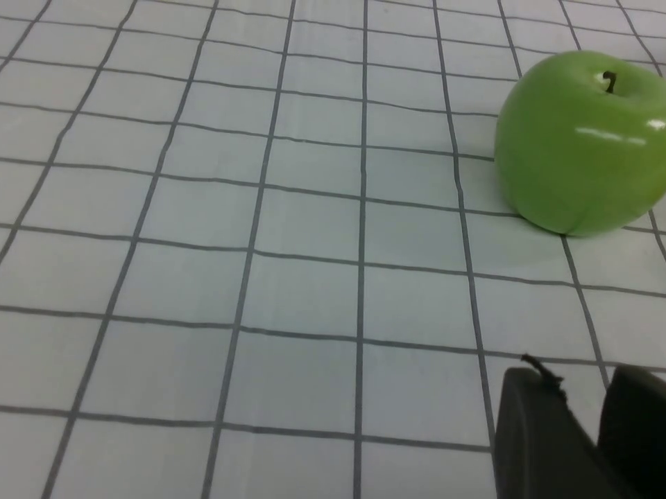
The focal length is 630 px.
What distance separates the green apple at <590, 141> from the camera? 25.2 cm.
Tell me the distance from the viewpoint to pixel <628, 93>. 26.1 cm.
Which sits closer to the camera, pixel <89, 189> or pixel <132, 86>, in this frame? Pixel <89, 189>.
For this image, determine the depth of pixel <7, 122>. 30.5 cm.
Let me know the depth of pixel <222, 138>. 31.6 cm.
which is nearer, pixel <474, 440> or pixel <243, 159> Pixel <474, 440>.
What is the distance between the green apple at <590, 141> and pixel <243, 159>, measured point to point? 15.7 cm.
